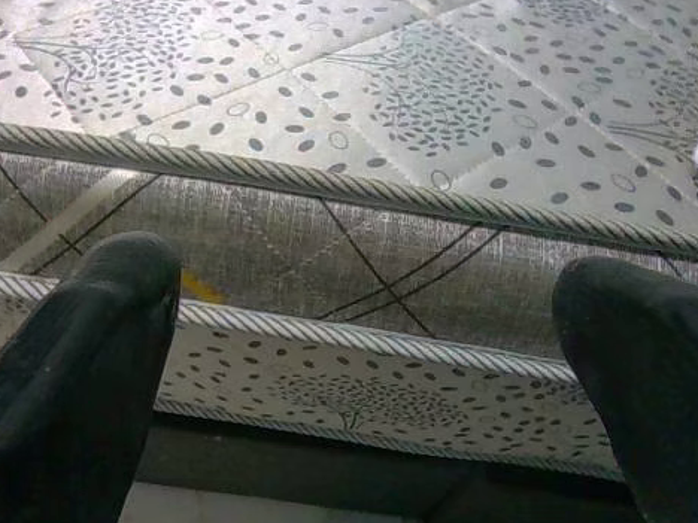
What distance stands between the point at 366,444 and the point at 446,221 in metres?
0.207

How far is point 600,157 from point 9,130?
27.1 centimetres

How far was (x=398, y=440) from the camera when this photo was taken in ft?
1.295

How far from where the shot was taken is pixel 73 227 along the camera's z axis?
0.270 metres

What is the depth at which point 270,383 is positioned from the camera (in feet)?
1.124

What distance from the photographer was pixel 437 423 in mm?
364

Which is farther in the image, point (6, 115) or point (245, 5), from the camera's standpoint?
point (245, 5)

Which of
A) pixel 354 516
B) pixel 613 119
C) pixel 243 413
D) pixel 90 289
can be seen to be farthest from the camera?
pixel 354 516

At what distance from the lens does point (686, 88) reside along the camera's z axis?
0.331 meters

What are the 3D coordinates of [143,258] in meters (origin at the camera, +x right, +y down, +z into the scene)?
(-0.031, 0.000, 0.089)

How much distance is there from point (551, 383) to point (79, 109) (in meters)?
0.261

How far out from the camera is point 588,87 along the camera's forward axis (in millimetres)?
321

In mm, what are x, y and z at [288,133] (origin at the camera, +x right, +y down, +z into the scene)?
(-28, -60, 280)

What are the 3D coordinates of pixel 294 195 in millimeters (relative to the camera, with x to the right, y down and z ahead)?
(-24, -28, 263)

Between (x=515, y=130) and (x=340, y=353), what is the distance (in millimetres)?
140

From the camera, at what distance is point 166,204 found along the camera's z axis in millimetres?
264

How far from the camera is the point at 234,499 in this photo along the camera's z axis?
576 millimetres

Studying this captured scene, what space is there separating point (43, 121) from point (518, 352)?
245 mm

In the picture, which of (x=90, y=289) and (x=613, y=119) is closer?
(x=90, y=289)

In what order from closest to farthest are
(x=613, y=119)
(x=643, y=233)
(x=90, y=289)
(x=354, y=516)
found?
(x=90, y=289) < (x=643, y=233) < (x=613, y=119) < (x=354, y=516)

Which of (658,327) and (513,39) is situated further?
(513,39)

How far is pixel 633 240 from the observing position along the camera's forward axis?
26.3cm

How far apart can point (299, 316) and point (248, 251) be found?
0.041m
